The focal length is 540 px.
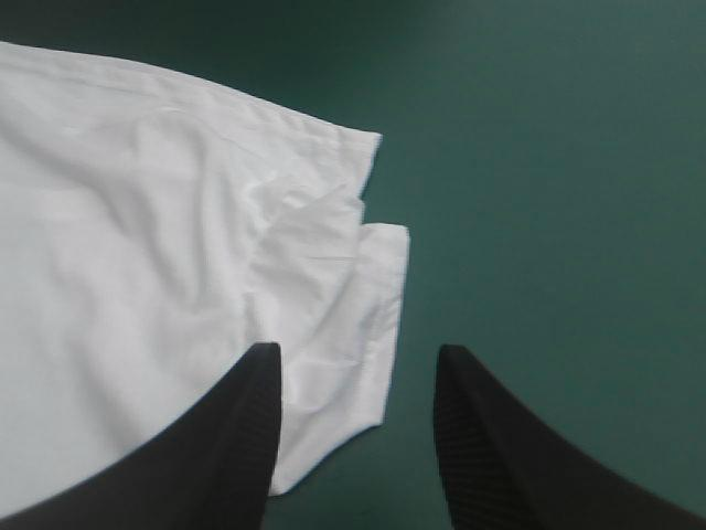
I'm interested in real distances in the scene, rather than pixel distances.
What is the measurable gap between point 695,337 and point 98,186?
16.06 inches

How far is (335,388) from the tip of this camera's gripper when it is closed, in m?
0.203

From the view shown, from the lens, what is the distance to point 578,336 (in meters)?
0.344

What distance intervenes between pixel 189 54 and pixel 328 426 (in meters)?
0.317

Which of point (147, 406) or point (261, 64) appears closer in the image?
point (147, 406)

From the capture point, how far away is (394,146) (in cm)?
41.0

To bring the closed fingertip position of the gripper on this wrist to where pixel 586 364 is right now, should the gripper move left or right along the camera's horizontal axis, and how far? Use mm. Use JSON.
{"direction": "right", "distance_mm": 142}

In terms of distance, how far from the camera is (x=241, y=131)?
0.413 metres

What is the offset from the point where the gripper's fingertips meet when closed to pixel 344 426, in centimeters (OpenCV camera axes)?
(-0.5, 7.5, 19.2)

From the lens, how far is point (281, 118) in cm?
42.0

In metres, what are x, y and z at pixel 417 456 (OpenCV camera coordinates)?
(0.038, 0.123, 0.311)

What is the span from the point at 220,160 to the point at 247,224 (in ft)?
0.186

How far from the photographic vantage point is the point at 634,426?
0.319 meters

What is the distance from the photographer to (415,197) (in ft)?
1.278

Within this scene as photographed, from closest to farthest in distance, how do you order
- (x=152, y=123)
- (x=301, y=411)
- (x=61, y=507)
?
(x=61, y=507)
(x=301, y=411)
(x=152, y=123)

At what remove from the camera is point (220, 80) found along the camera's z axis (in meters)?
0.439

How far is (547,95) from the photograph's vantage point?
0.433 metres

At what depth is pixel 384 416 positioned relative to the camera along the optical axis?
0.321 metres

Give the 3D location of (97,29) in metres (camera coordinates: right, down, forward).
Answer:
(-0.214, -0.177, 0.463)

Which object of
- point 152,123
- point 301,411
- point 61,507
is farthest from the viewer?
point 152,123

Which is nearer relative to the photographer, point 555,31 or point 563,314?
point 563,314

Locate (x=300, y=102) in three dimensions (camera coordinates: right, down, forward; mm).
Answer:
(-40, -108, 429)

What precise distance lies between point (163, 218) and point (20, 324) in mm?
108

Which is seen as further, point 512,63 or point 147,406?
point 512,63

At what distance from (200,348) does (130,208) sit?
4.58 inches

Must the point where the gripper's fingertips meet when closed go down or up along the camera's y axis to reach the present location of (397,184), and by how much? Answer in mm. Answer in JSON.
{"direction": "up", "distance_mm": 72}

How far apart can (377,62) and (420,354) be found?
0.803 feet
